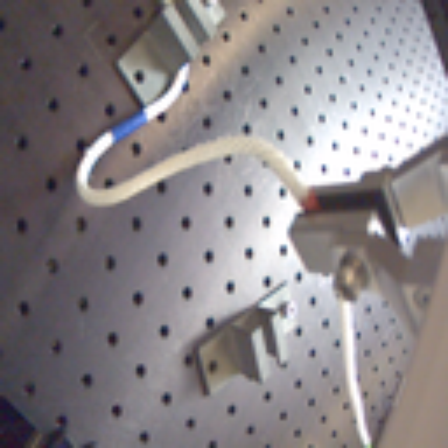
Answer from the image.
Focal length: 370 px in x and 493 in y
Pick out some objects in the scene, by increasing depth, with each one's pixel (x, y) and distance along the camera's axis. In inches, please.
- gray metal bracket: [176, 33]; 8.1 in
- gray metal bracket: [257, 337]; 9.5 in

